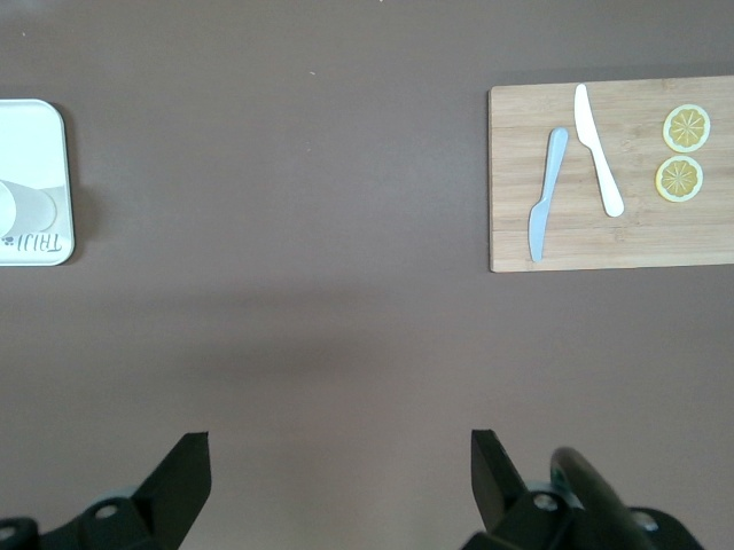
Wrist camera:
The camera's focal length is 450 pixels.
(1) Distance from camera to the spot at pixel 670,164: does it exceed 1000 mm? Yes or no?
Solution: no
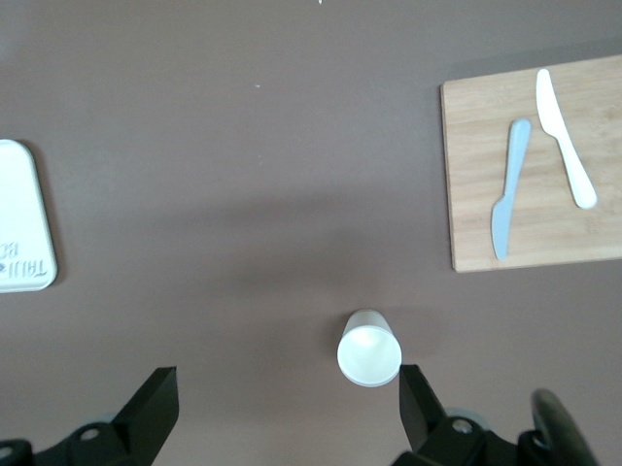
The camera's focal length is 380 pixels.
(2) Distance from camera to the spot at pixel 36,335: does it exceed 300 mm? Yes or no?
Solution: yes
